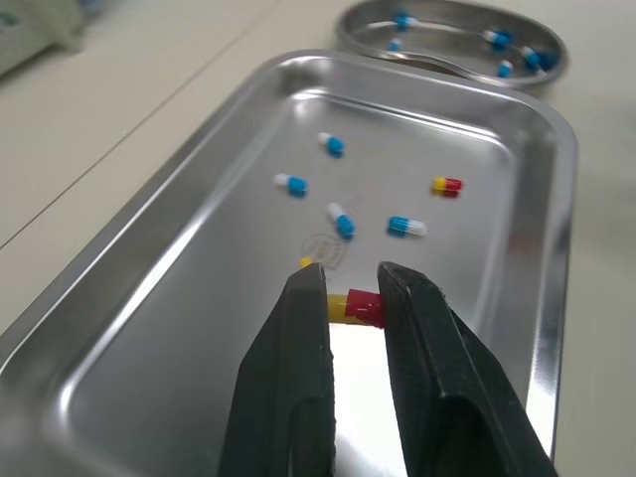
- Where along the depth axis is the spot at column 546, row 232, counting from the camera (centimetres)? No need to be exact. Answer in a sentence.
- Relative to the camera, the spot at column 546, row 232 sits at a depth of 19 cm.
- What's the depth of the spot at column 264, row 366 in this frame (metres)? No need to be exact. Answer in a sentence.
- Measured from the camera, the spot at column 264, row 366 is 0.07 m away.
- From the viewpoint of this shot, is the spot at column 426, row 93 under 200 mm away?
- Nope
